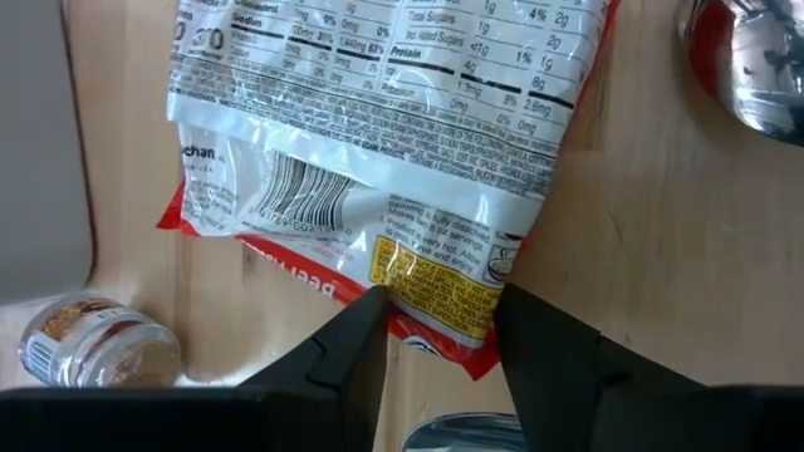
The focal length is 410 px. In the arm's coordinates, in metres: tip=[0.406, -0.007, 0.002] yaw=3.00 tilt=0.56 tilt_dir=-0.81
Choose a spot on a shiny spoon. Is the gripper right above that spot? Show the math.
Shiny spoon: pixel (741, 33)
Going straight down, the gripper lands at: (443, 300)
Error right in the picture ≈ 0.064 m
Error up in the picture ≈ 0.059 m
Picture right, in the arm's axes = (cos(yaw), sin(yaw)) = (cos(3.00), sin(3.00)) = (-0.990, 0.141)
Picture up, in the arm's axes = (-sin(yaw), cos(yaw)) = (-0.141, -0.990)
Move = error right · picture right + error up · picture up = 0.064 · (-0.990, 0.141) + 0.059 · (-0.141, -0.990) = (-0.072, -0.049) m
Goal = tip + move = (0.406, -0.007) + (-0.072, -0.049) = (0.334, -0.056) m
Length of the move = √((-0.072)² + (-0.049)²) = 0.087 m
Lined up (within 0.02 m)? 0.087 ≥ 0.02, so no
